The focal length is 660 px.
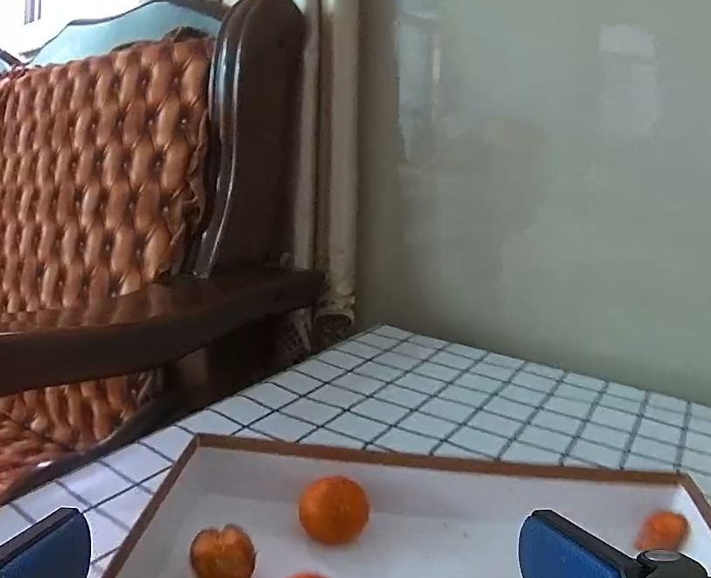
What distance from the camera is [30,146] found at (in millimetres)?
881

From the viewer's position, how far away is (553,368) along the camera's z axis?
0.698m

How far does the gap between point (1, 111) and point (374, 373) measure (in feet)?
2.533

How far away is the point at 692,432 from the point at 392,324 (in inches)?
16.06

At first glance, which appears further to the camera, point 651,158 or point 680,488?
point 651,158

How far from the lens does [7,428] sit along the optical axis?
2.645 feet

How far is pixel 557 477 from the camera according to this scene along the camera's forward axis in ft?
1.291

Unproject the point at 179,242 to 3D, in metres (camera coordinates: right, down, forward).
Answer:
(-0.195, -0.054, 0.710)

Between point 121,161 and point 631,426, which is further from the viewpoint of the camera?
point 121,161

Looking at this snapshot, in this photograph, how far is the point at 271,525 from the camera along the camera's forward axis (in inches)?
15.12

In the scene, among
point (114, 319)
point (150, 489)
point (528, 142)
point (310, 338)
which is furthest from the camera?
point (310, 338)

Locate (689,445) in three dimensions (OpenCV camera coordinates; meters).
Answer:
(0.306, 0.133, 0.528)

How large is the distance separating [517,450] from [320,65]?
0.513 meters

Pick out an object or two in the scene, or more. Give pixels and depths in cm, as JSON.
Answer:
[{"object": "white tray", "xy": [439, 465], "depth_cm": 40.0}, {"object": "checked table", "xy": [482, 390], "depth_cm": 63.1}]

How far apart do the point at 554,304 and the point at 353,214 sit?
0.886 ft

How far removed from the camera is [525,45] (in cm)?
69.5

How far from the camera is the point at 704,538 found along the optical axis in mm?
340

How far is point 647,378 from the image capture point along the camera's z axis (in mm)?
678
